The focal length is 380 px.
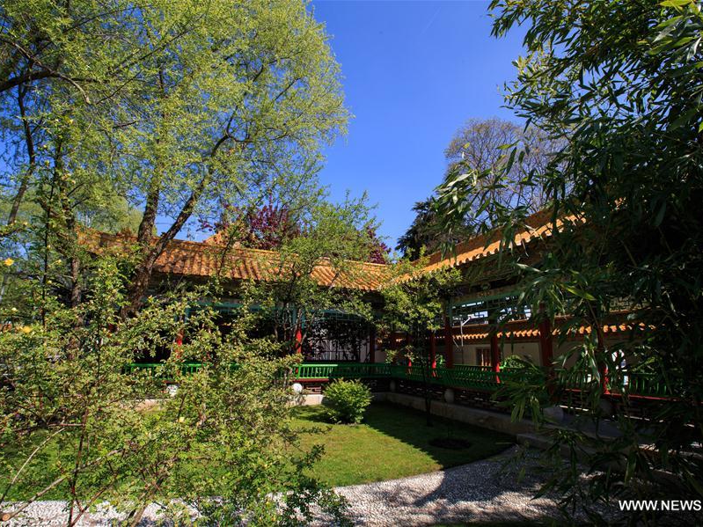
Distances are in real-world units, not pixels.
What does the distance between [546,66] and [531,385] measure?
2.92 meters

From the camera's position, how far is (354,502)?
418 centimetres

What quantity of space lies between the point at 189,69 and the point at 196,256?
4.77 m

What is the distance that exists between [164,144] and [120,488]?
5514mm

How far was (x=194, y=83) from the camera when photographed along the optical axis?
6762 millimetres

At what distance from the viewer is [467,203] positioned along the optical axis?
2360mm

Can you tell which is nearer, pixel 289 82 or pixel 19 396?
pixel 19 396

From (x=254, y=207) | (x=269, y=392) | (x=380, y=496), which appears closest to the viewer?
(x=269, y=392)

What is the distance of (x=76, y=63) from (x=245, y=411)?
17.7ft

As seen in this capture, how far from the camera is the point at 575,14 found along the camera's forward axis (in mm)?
2834

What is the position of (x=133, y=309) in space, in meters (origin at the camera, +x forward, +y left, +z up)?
(6.81, 3.87, -0.81)

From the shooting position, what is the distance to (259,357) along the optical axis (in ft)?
12.6

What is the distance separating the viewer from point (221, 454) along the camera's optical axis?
2.33 meters

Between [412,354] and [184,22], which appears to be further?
[412,354]

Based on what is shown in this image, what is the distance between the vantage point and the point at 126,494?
1.91m

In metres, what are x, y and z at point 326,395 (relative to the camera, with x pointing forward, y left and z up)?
(8.51, 0.55, -2.96)

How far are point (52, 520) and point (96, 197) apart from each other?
401cm

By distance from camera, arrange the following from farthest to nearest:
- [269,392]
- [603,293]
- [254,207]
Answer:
[254,207] > [269,392] > [603,293]

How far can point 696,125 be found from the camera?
2.03 metres

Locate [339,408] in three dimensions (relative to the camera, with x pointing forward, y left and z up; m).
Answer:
(8.23, 0.26, -3.15)

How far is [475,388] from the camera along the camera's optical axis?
801 centimetres

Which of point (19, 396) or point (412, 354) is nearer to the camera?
point (19, 396)

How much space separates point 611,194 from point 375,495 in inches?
157
